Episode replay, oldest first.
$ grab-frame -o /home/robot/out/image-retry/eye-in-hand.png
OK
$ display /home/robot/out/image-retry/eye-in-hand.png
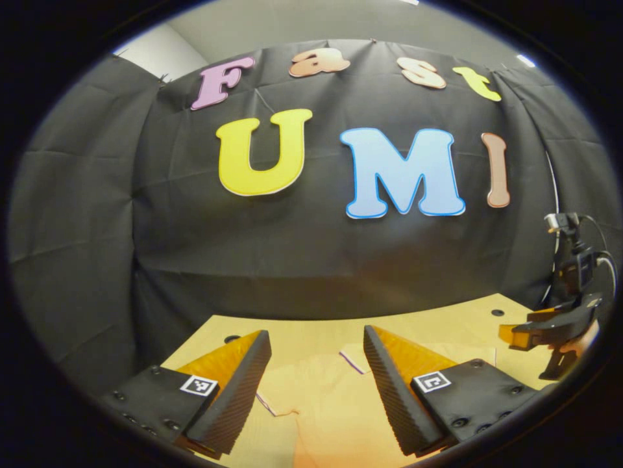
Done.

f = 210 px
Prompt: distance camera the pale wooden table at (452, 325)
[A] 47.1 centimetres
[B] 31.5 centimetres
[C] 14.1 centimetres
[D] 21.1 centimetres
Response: [A]

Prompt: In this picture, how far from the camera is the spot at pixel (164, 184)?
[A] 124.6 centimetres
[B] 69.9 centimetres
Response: [B]

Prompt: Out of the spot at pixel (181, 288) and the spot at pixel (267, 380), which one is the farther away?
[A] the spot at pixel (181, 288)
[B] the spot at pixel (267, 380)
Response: [A]

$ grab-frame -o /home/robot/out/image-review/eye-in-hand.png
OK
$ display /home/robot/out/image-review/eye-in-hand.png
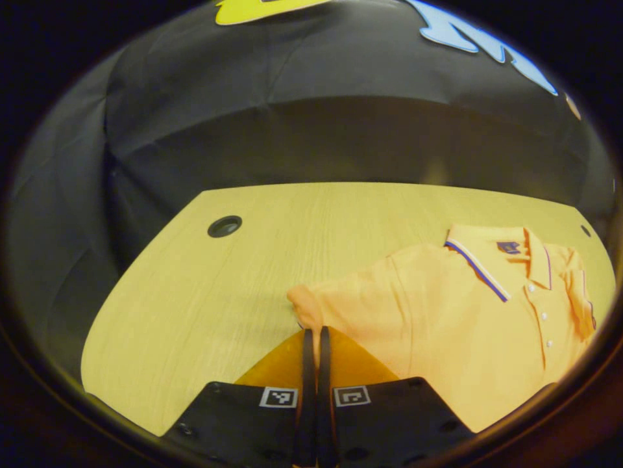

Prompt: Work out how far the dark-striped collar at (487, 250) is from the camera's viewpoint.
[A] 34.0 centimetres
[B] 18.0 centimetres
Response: [B]

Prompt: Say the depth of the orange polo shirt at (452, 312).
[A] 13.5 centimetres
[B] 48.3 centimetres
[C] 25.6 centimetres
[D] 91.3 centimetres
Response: [A]

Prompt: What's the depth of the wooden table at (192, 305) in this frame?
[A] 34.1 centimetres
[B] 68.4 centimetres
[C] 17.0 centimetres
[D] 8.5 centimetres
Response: [C]

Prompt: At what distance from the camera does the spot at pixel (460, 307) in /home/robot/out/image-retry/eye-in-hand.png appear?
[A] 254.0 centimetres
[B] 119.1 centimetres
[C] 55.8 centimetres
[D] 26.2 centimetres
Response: [C]

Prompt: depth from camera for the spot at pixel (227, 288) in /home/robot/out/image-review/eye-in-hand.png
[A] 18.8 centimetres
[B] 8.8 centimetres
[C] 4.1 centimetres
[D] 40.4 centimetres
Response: [A]

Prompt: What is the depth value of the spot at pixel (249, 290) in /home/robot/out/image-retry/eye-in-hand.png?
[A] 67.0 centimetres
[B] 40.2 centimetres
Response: [A]

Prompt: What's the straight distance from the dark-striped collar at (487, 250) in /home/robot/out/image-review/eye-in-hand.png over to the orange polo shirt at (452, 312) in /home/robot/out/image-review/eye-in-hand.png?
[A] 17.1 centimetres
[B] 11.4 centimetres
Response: [B]

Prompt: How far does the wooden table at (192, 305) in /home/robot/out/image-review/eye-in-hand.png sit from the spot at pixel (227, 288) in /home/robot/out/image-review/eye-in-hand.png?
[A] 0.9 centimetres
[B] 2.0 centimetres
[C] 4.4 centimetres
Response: [C]

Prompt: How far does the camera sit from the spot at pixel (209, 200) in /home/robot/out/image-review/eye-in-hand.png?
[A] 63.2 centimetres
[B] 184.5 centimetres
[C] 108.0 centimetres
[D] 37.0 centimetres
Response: [D]

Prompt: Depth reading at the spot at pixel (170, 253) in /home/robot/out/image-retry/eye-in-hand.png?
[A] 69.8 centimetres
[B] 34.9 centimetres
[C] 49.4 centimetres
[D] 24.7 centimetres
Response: [A]

